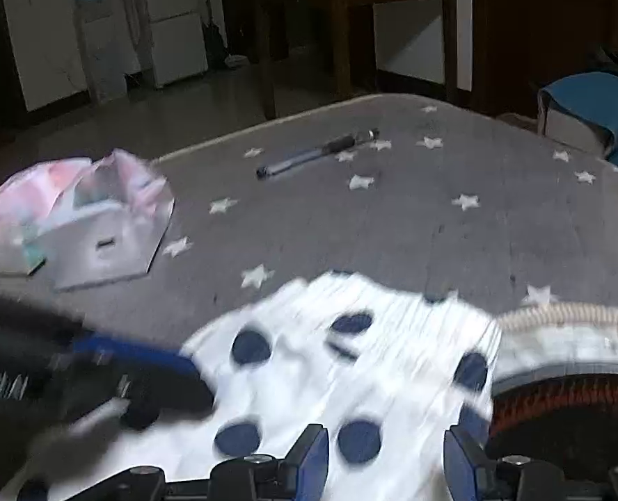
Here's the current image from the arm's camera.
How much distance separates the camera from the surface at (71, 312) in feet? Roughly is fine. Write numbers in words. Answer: One foot
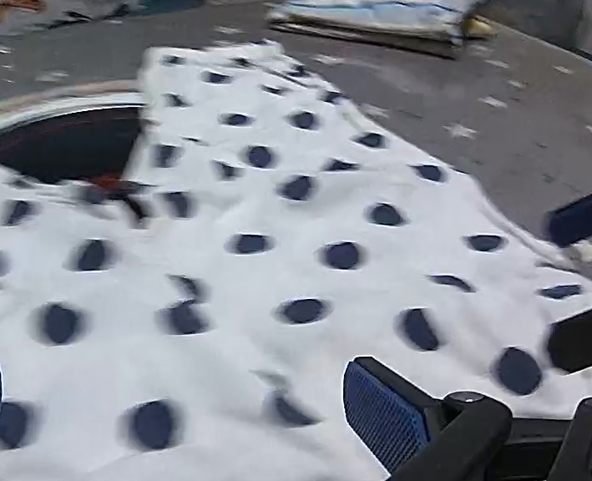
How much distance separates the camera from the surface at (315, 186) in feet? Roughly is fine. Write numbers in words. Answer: One foot
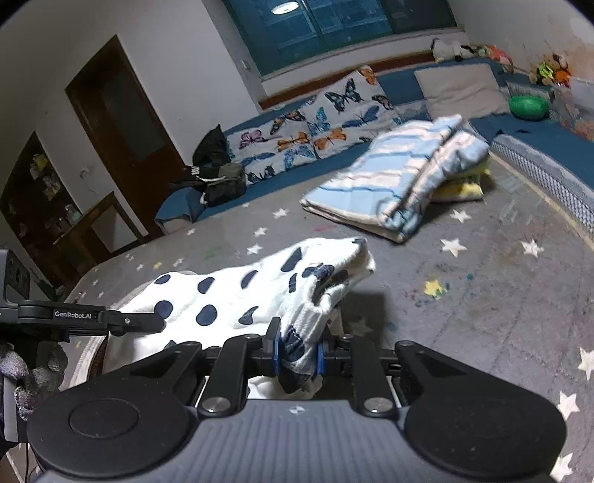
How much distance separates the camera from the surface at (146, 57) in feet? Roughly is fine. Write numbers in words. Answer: Five feet
